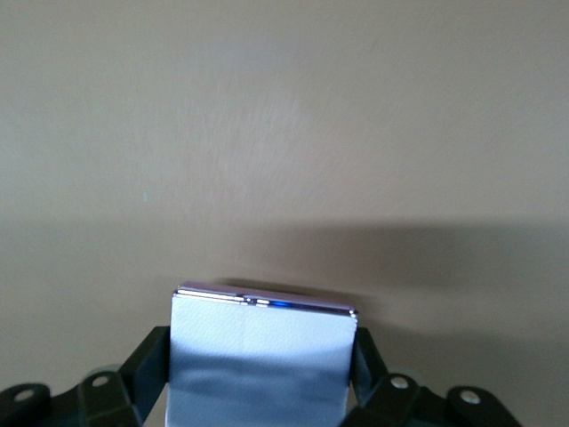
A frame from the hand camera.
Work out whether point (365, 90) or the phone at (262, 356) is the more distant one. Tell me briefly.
Point (365, 90), I'd say.
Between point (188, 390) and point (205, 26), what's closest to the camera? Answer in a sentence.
Point (188, 390) is closer.
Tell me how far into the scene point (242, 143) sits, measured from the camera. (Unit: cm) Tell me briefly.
Estimated at 16cm.
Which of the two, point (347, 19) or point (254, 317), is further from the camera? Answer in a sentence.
That's point (347, 19).
